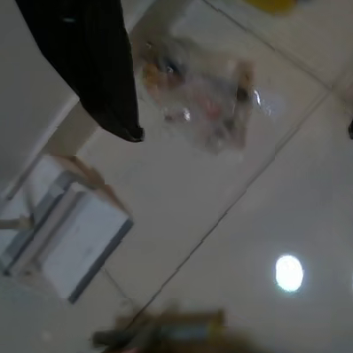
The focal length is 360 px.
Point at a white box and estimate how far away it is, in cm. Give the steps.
Pixel: (68, 233)
Edges: (21, 283), (98, 175)
Size in pixels = sqrt((98 - 21)**2 + (283 - 175)**2) = 133 px
Real size ~ 28.2 cm
Depth = focal length * real size / size in pixels = 360 * 28.2 / 133 = 76.3 cm
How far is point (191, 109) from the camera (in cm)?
74.6
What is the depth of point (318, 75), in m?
0.690
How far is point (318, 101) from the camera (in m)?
0.685
